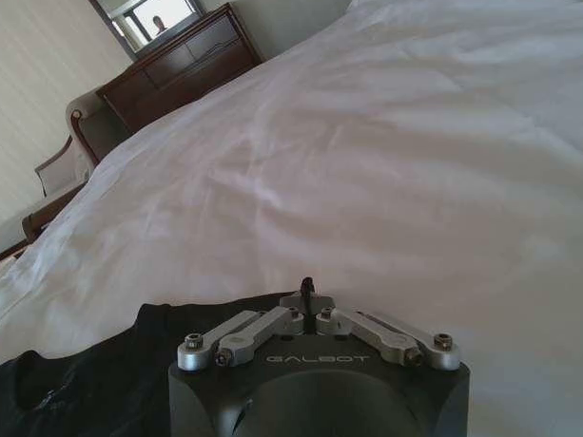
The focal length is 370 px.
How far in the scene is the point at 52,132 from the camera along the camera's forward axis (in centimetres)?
329.1

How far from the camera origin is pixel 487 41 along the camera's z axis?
16.85 inches

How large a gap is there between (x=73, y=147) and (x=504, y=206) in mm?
3676

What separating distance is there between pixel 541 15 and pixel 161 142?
31.98 inches

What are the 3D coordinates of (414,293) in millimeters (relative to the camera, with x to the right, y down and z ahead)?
(74, 45, 225)

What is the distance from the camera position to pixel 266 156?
19.41 inches

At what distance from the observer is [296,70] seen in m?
0.76

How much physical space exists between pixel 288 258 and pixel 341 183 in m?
0.09

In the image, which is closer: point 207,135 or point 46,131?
point 207,135

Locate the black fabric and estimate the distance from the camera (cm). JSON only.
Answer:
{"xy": [83, 387], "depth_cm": 30.6}

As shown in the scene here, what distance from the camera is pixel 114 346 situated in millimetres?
327

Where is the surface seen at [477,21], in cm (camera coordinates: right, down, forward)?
(24.5, -26.0, 48.8)

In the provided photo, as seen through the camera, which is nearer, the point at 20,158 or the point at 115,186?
the point at 115,186

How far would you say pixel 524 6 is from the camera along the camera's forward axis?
45.7cm

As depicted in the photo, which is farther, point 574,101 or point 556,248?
point 574,101

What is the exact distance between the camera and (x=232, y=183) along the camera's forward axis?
484mm

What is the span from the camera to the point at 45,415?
0.30 meters

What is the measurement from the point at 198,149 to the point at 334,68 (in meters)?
0.29
